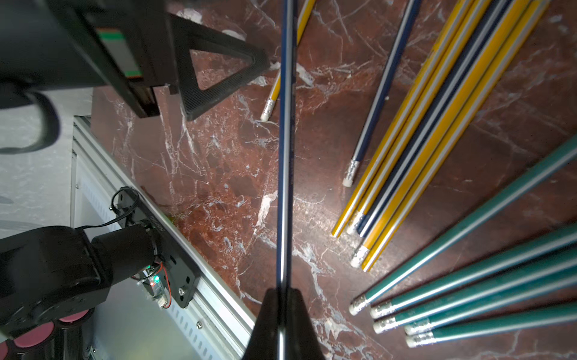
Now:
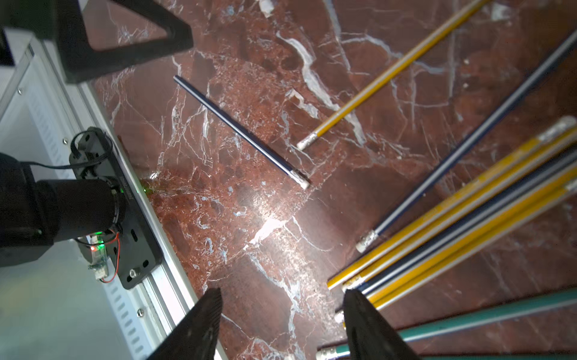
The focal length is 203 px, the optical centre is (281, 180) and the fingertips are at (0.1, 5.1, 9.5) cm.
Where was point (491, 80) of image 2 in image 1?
out of view
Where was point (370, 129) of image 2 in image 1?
[313, 66]
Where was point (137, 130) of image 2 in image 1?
[149, 173]
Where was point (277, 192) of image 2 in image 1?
[260, 169]
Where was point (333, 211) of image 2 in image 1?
[312, 161]
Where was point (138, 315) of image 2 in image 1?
[198, 327]
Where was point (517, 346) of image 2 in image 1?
[567, 212]
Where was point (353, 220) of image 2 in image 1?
[332, 159]
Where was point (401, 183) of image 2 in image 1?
[361, 99]
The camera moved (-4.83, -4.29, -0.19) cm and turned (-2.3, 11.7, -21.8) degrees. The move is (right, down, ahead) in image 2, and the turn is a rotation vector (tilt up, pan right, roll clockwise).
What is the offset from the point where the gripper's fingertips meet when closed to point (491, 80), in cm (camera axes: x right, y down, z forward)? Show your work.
Match in image 1: out of view, so can't triangulate
Depth by eye ≈ 13.9 cm
Right of the camera ≈ 14.4 cm
Down from the camera ≈ -6.4 cm
From the fingertips = (right, down, depth) - fingertips = (14.4, -6.4, 13.9) - (0.1, 5.1, 9.5) = (14.3, -11.5, 4.4) cm
Would the fingertips close on that exact spot? no
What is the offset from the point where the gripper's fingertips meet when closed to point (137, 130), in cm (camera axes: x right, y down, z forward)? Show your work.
Match in image 1: (149, 173)
Lens distortion: small
Corrected for the turn = (149, 173) rotated by (2.3, -11.7, 21.8) degrees = (97, 97)
Shift in x = 97 - 137 = -40 px
Pixels from centre = 97 - 281 = -184 px
Depth = (focal length * move right - pixels from centre * move ahead) / shift = (203 * (-4.83) - (-184) * (-0.19)) / (-40) = (-980.49 - 34.96) / (-40) = -1015.45 / (-40) = 25.4 cm
Right of the camera ≈ -18.0 cm
Down from the camera ≈ -5.9 cm
From the fingertips = (right, down, depth) - fingertips = (-18.0, -5.9, 25.4) - (0.1, 5.1, 9.5) = (-18.1, -11.0, 15.9) cm
Would the fingertips close on that exact spot? no
